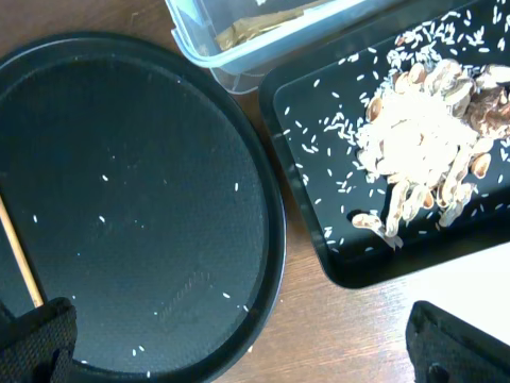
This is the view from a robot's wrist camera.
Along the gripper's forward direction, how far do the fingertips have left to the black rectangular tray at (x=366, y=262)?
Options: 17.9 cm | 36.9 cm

17.9 cm

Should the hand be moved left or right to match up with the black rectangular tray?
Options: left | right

right

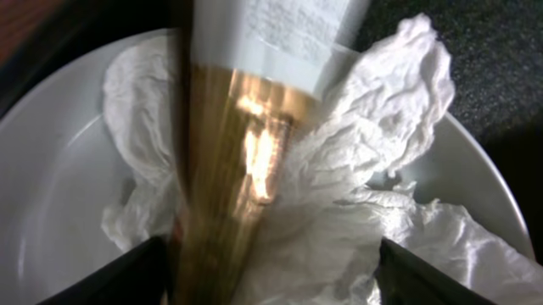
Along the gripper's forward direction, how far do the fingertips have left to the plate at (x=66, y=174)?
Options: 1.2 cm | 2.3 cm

1.2 cm

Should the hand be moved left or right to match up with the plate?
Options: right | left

left

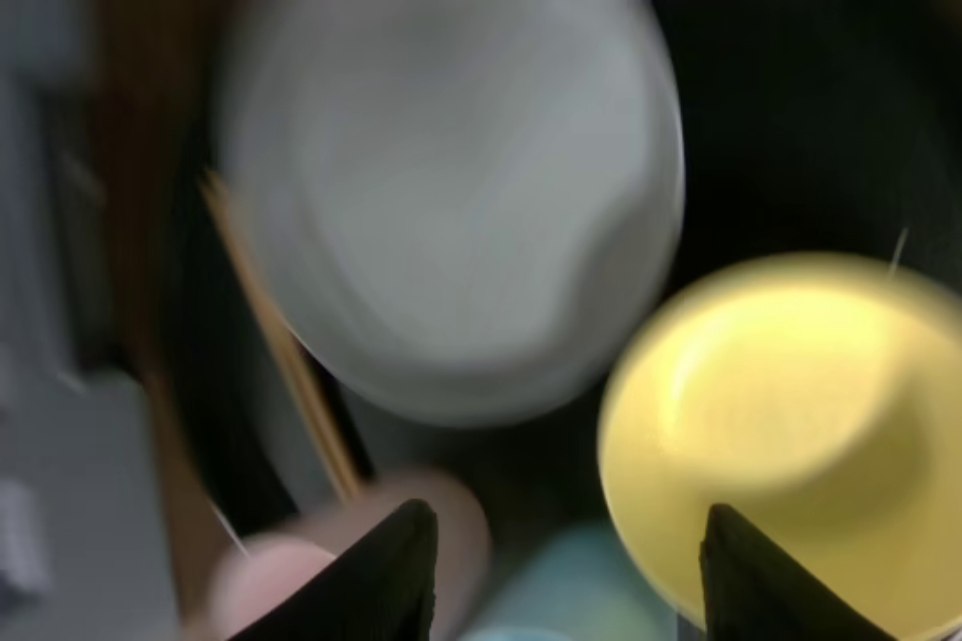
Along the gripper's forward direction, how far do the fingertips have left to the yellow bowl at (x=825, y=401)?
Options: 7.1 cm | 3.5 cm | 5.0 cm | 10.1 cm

10.1 cm

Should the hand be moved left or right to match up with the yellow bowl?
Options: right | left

right

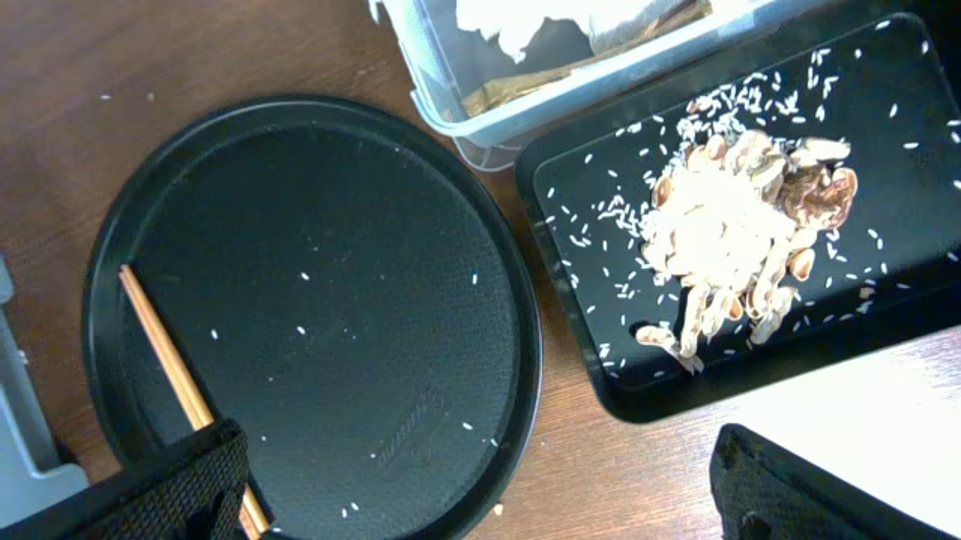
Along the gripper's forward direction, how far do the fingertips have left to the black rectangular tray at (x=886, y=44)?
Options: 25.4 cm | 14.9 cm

25.4 cm

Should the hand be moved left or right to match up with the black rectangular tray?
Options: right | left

right

